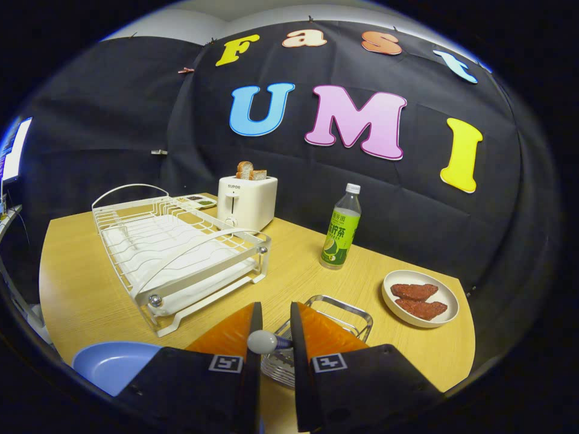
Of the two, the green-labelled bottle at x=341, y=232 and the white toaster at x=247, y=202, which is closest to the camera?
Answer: green-labelled bottle
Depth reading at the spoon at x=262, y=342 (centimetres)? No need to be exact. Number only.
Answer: 8
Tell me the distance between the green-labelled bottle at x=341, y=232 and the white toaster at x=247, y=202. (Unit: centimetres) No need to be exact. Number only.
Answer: 23
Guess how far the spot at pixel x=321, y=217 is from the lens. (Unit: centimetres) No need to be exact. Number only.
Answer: 70
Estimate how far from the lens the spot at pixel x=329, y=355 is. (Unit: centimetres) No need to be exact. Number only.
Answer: 6
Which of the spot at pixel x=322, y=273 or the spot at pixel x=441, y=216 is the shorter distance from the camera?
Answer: spot at pixel x=322, y=273
